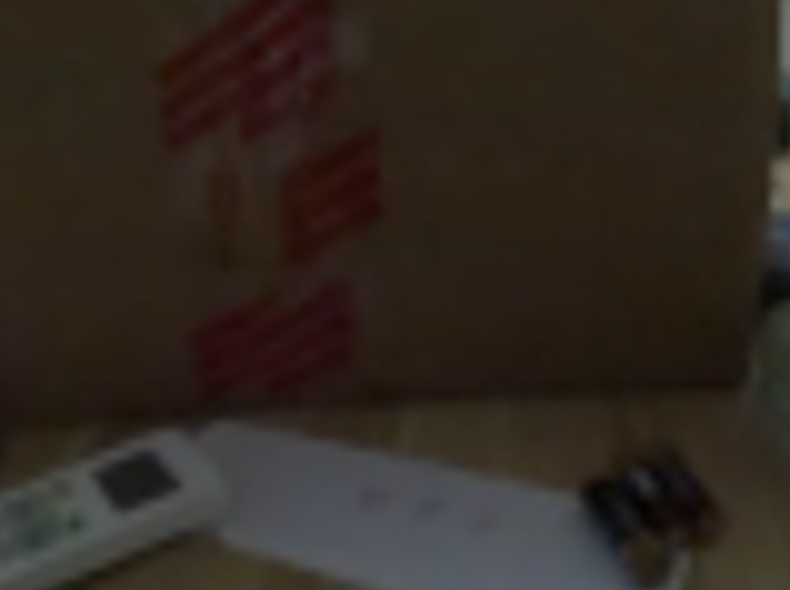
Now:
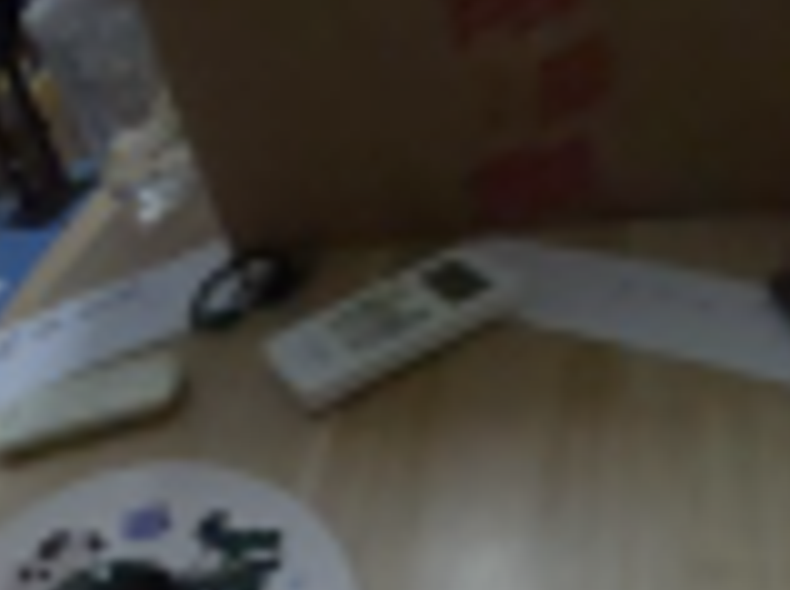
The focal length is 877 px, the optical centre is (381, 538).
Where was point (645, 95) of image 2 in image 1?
[428, 225]
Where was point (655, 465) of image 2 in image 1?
out of view
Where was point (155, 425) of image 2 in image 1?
out of view
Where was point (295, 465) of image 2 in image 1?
out of view
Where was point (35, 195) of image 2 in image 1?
out of view
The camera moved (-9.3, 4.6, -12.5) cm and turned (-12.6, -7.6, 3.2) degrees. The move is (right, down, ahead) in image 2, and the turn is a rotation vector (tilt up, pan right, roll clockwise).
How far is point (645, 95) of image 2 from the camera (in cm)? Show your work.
Match in image 1: (428, 225)
Lens distortion: too large to triangulate
Estimated depth ≈ 42.5 cm
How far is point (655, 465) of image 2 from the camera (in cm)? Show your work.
Match in image 1: out of view, so can't triangulate
Estimated depth ≈ 36.9 cm
